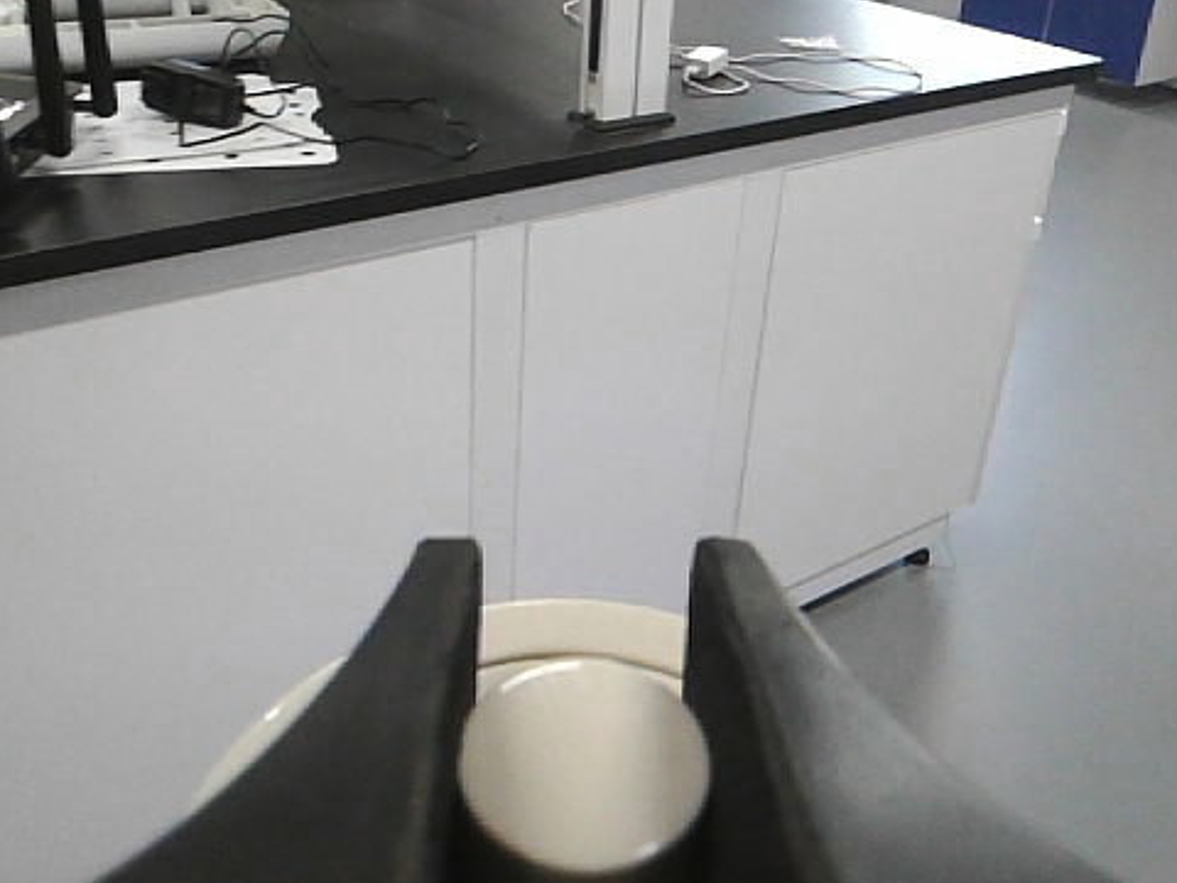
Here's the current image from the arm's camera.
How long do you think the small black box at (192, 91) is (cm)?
10.1 cm
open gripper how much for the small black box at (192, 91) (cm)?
5.7 cm
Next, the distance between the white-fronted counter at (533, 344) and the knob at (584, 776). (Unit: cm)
114.0 cm
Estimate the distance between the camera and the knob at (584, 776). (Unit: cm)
9.3 cm
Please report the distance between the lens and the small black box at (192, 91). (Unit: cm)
113.2 cm
